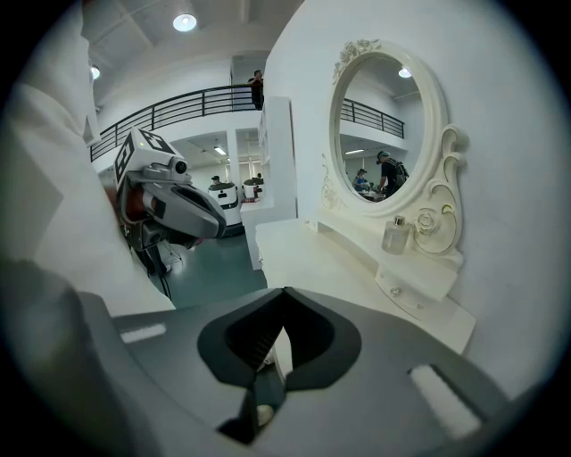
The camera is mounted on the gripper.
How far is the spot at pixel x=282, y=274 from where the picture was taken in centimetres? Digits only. 43.5
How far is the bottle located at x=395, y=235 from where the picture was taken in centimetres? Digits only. 30.2
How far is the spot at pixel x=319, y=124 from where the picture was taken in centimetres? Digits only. 69.2
